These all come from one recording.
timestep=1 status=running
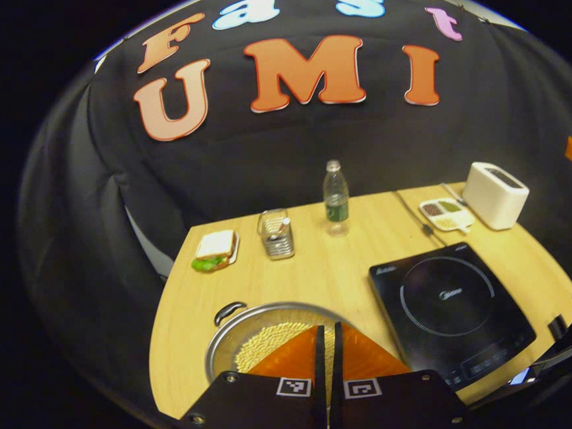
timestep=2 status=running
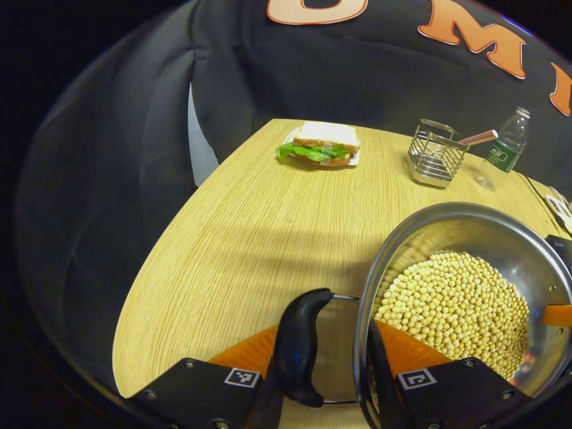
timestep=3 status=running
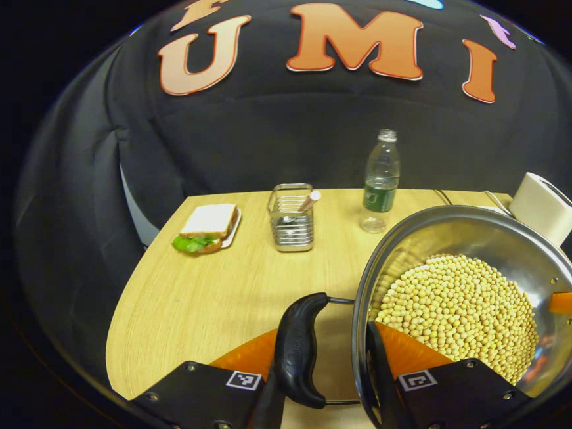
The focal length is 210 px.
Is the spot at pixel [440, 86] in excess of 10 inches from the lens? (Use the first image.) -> Yes.
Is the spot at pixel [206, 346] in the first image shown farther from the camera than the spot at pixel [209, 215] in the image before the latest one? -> Yes.
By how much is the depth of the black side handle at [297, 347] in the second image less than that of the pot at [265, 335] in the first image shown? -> 8.7 inches.
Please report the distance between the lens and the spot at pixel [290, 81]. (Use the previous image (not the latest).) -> 20.6 inches.
